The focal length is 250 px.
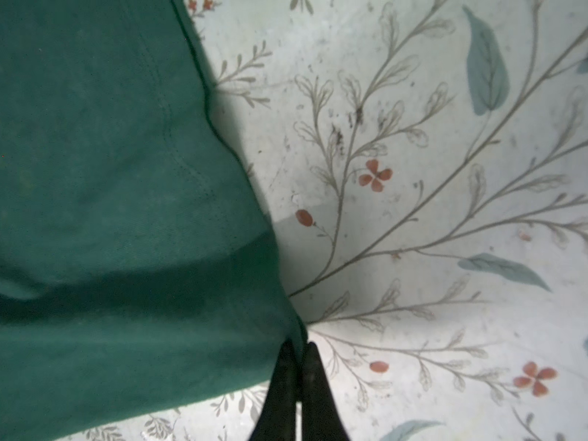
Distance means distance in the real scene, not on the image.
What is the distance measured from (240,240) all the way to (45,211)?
0.293 feet

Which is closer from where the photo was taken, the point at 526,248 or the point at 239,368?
the point at 526,248

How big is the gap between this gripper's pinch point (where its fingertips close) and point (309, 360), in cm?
1.5

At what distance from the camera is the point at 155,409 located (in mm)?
136

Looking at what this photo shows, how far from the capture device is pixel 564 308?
3.73 inches

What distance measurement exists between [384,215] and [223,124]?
0.250ft

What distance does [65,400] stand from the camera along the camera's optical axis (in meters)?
0.14

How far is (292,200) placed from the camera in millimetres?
106

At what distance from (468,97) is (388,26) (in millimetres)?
39

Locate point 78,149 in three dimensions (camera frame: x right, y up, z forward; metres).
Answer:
(-0.093, 0.029, 0.110)

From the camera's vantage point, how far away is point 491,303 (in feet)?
0.33

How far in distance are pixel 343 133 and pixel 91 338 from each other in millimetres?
149

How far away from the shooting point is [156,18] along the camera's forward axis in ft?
0.33

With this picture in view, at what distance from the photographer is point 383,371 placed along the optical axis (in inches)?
4.42

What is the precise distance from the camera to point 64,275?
0.398ft

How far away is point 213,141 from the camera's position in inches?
4.19

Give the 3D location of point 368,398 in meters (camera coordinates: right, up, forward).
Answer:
(0.035, -0.077, 0.116)

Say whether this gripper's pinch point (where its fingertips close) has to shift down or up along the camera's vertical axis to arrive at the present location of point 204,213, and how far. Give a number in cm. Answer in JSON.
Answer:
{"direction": "up", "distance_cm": 5.1}

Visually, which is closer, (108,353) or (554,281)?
(554,281)

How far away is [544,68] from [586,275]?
74mm

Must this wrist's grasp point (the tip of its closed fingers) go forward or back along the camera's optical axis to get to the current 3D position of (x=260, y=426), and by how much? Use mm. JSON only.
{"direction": "back", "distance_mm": 38}

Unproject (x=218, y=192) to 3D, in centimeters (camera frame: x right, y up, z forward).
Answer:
(-3.3, 1.2, 11.0)

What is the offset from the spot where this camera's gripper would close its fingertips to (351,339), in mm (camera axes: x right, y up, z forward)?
(24, -2, 17)

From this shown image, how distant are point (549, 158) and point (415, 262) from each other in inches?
2.33
